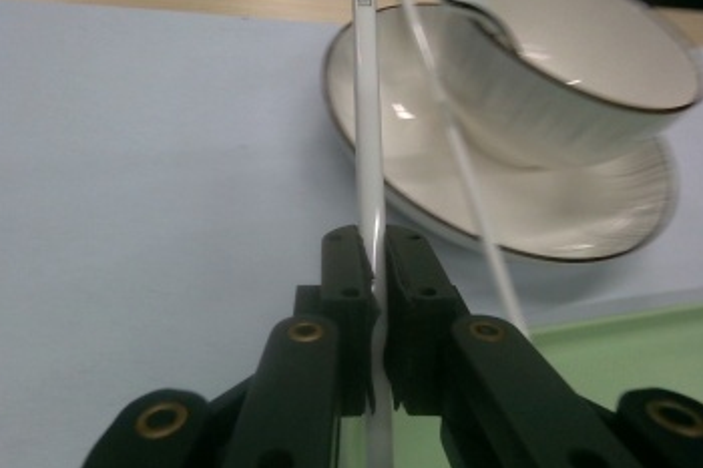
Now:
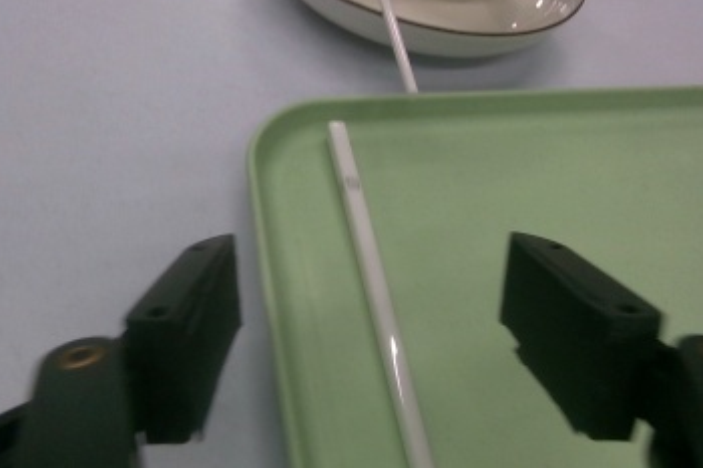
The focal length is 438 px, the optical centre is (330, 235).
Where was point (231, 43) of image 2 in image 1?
[297, 238]
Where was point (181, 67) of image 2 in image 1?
[245, 281]
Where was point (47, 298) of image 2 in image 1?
out of view
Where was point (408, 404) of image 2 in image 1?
out of view
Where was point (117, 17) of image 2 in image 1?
[167, 206]
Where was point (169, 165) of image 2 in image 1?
hidden
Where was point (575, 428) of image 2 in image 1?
on the gripper
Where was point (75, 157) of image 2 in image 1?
hidden
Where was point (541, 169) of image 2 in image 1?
hidden
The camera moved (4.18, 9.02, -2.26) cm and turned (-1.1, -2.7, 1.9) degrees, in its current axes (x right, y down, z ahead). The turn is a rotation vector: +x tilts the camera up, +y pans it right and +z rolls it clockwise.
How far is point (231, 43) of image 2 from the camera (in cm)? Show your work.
Match in image 1: (297, 238)
Lens distortion: small
Corrected for the turn = (297, 238) rotated by (1.1, 2.7, -1.9) degrees = (318, 230)
Parallax in y = 230 - 43 = 187 px
Pixels from centre = 230 - 235 = -5 px
Depth = (focal length × move down - pixels from centre × move ahead) / parallax = (438 × 9.02 - (-5) × (-2.26)) / 187 = (3950.76 - 11.3) / 187 = 3939.46 / 187 = 21.1 cm
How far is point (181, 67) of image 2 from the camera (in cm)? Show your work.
Match in image 1: (245, 281)
Lens distortion: small
Corrected for the turn = (245, 281) rotated by (1.1, 2.7, -1.9) degrees = (268, 275)
Parallax in y = 275 - 67 = 208 px
Pixels from centre = 275 - 235 = 40 px
Depth = (focal length × move down - pixels from centre × move ahead) / parallax = (438 × 9.02 - 40 × (-2.26)) / 208 = (3950.76 - (-90.4)) / 208 = 4041.16 / 208 = 19.4 cm
